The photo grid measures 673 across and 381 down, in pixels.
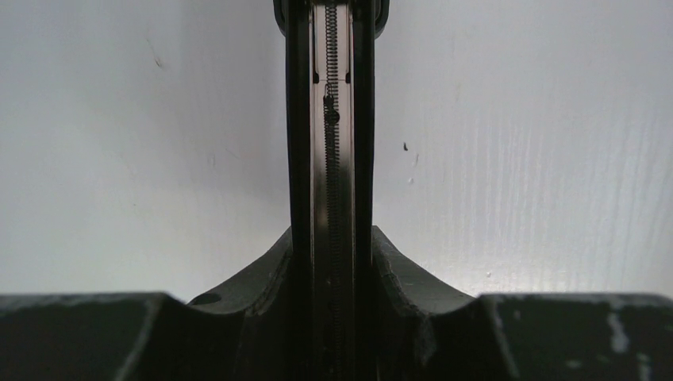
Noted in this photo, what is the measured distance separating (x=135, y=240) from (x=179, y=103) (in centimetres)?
7.5

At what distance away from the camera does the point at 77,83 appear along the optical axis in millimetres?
150

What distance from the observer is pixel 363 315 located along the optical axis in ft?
0.312

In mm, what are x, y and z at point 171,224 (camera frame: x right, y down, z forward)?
(-83, 15, 169)

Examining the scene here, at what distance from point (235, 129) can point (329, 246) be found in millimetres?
86

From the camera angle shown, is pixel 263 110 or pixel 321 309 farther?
pixel 263 110

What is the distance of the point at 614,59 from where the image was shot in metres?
0.137

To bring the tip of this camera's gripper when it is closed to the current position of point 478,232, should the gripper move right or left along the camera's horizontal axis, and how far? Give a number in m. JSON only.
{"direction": "right", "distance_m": 0.069}

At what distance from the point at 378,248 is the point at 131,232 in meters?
0.133

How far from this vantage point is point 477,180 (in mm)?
155

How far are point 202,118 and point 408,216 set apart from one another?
0.104 m

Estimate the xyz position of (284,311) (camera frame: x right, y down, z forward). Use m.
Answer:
(-0.015, 0.031, 0.091)

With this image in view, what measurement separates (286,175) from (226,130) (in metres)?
0.033

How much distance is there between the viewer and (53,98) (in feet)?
0.499

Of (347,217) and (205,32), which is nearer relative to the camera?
(347,217)

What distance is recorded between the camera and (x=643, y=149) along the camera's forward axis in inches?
5.78

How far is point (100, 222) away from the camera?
17.0 cm

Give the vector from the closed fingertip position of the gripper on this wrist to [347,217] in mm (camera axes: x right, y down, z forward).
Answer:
(4, -11, -57)

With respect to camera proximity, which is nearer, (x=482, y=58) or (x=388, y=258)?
(x=388, y=258)

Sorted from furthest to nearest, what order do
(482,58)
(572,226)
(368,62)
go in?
(572,226)
(482,58)
(368,62)

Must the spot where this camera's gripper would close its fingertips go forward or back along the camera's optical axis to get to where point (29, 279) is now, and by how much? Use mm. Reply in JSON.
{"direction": "forward", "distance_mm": 34}

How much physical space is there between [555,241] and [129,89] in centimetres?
20.7

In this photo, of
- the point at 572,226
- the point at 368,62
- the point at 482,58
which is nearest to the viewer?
the point at 368,62

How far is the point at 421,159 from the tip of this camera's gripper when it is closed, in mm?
51

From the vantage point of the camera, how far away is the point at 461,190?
157mm

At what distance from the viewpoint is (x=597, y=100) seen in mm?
142

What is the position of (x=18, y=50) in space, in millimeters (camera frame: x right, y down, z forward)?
(-138, -62, 146)
